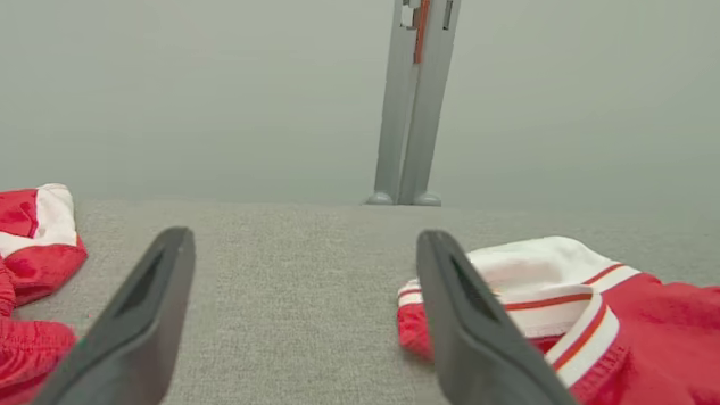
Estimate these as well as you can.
From the camera, how far is point (278, 65)?
Options: 693 millimetres | 410 millimetres
-> 693 millimetres
is point (225, 39) nearer to camera compared to point (511, 215)
Options: No | Yes
-> No
Give me the depth of point (478, 335).
Options: 48 millimetres | 82 millimetres | 237 millimetres | 139 millimetres
-> 82 millimetres
Could you estimate how far point (648, 348) is from the camera?
Options: 1460 millimetres | 525 millimetres | 876 millimetres | 315 millimetres
-> 315 millimetres
Point (705, 383) is less than 100 millimetres from camera, true?
Options: Yes | No
-> No
